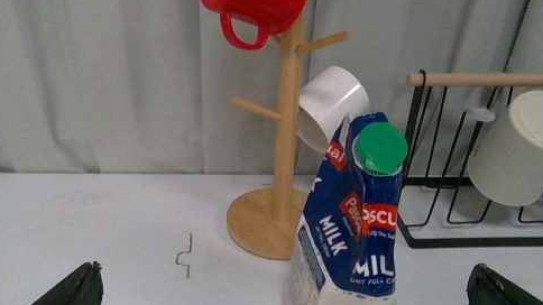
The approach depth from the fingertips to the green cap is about 16 centimetres.
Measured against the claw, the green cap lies right.
